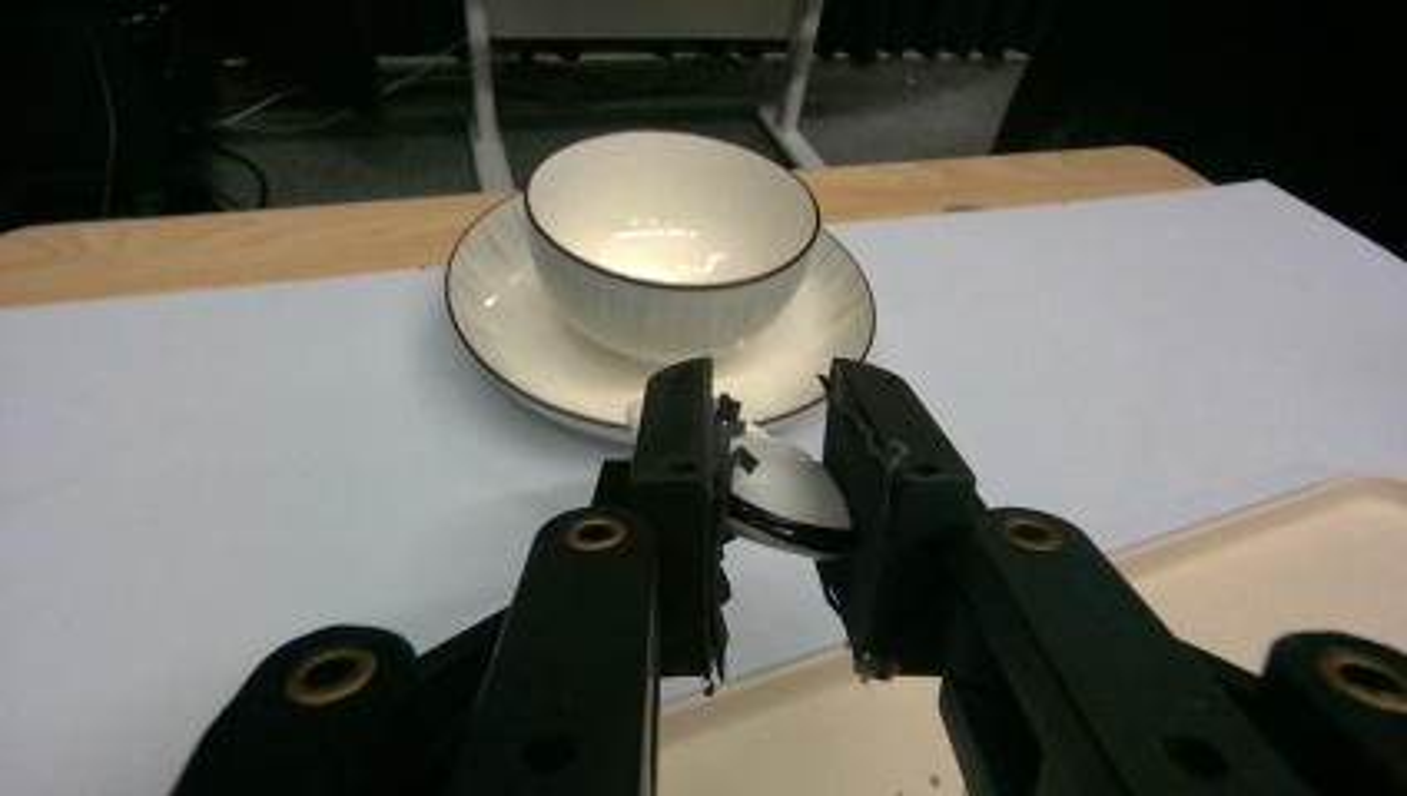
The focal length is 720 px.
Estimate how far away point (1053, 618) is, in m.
0.061
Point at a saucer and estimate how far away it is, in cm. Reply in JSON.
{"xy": [579, 383], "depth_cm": 29.7}
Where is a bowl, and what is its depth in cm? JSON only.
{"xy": [671, 220], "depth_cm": 32.5}
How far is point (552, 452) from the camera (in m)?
0.278
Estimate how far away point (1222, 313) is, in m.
0.404
